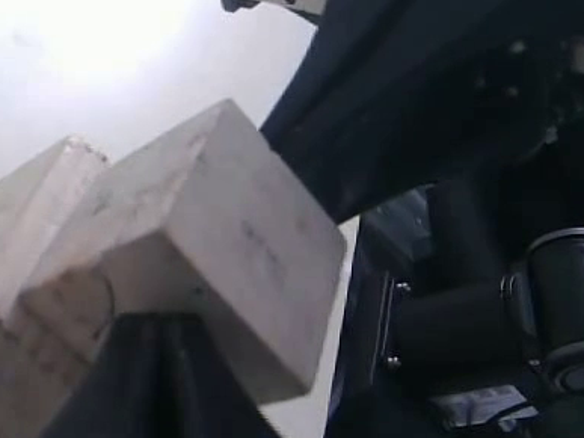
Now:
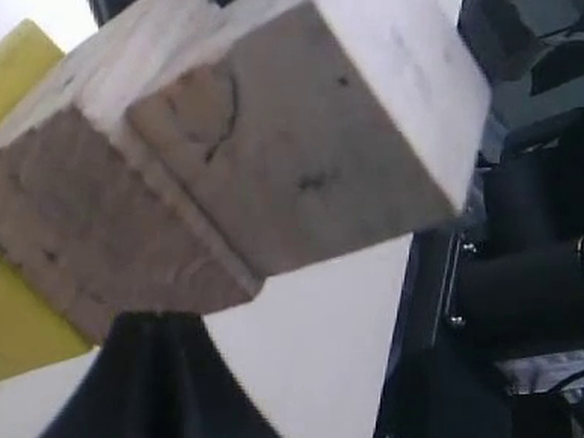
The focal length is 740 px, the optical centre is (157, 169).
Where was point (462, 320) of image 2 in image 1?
[398, 360]
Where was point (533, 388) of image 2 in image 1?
[470, 421]
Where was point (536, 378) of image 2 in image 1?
[471, 411]
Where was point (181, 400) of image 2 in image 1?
on the gripper
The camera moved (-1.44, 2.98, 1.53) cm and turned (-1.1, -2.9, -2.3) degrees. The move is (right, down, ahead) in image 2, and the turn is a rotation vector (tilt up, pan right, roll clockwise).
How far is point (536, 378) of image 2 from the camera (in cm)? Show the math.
Same point in image 1: (471, 411)
Lens distortion: small
With the camera's turn undone = (471, 411) rotated by (1.1, 2.9, 2.3) degrees = (504, 414)
Parallax in y = 414 - 378 = 36 px
Pixels from centre = 414 - 169 = 245 px
Depth = (focal length * move down - pixels from centre * move ahead) / parallax = (740 * 2.98 - 245 * 1.53) / 36 = (2205.2 - 374.85) / 36 = 1830.35 / 36 = 50.8 cm
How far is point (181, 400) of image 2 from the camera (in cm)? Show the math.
Same point in image 1: it moves with the camera, so can't triangulate
Depth by eye: about 8.8 cm
